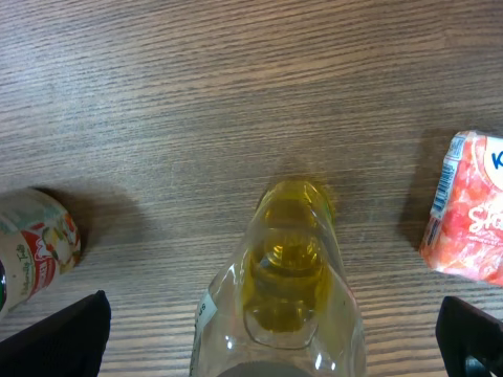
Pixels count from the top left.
Q: How far must the fingertips go to be at the bottle at <9, 235> (cm)? Number only.
A: 15.7
